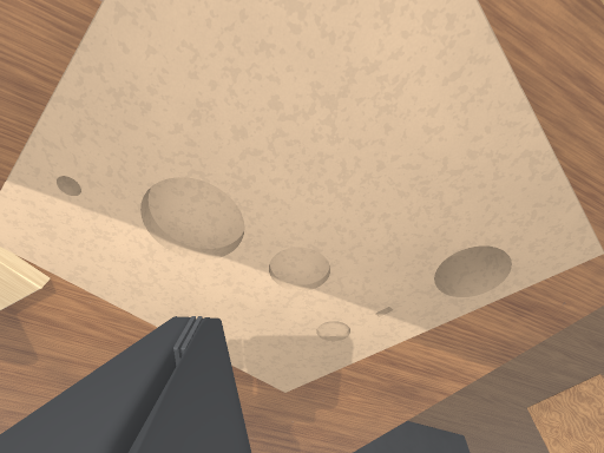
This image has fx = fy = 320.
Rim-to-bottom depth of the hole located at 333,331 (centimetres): 0.4 cm
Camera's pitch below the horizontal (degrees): 53°
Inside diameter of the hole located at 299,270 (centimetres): 3.1 cm
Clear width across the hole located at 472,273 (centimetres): 3.6 cm
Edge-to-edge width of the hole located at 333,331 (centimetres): 2.0 cm
